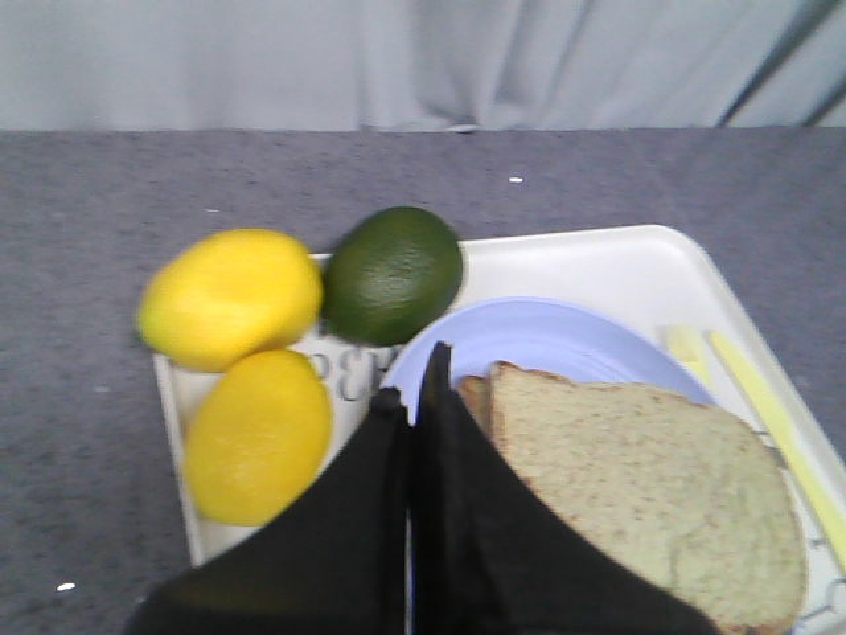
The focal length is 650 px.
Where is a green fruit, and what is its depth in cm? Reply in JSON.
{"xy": [394, 271], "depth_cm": 32.2}
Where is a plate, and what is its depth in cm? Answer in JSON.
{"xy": [545, 334], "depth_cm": 40.8}
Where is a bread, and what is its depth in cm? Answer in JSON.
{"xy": [658, 476], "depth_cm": 30.6}
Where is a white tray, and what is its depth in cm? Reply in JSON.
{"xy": [644, 274], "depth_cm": 46.9}
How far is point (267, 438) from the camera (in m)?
0.27
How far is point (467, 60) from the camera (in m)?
0.42
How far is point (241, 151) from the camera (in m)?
0.41
